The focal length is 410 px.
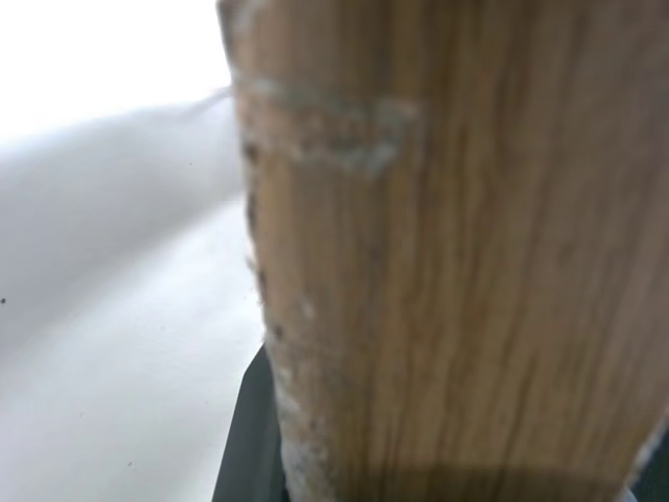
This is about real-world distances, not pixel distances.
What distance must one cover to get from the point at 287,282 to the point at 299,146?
0.053 ft

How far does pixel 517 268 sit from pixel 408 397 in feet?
0.071

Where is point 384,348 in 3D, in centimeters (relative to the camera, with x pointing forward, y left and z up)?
(5.0, -0.6, -1.2)

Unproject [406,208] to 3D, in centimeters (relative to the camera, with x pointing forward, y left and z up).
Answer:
(4.5, -0.8, 0.5)

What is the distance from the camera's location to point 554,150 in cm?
4.1

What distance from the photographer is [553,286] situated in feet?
0.147

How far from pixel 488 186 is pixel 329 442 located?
0.136ft

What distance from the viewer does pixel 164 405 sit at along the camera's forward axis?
17.1 cm

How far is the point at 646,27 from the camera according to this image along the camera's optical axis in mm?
36

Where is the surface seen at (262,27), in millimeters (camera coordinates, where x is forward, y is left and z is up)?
(40, 7, 22)

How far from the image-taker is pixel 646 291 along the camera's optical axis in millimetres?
43

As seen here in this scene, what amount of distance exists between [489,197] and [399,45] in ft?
0.058

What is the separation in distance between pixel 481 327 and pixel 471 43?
0.100 feet

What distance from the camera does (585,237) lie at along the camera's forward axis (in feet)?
0.141

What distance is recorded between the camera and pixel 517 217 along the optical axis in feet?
0.142

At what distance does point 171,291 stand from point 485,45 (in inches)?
7.12

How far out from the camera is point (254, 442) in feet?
0.211

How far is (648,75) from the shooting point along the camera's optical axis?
1.45 inches
